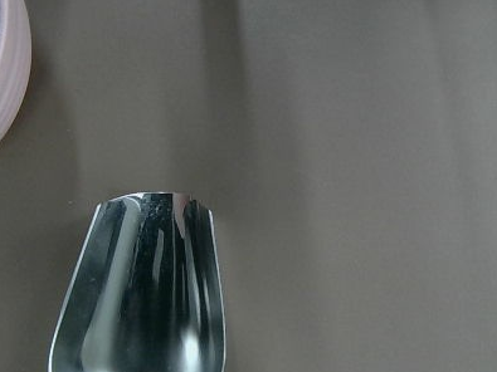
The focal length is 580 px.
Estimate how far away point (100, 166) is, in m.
0.369
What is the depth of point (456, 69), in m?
0.364
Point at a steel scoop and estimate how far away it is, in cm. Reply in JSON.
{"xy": [139, 327], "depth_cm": 33.0}
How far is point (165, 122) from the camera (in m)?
0.370
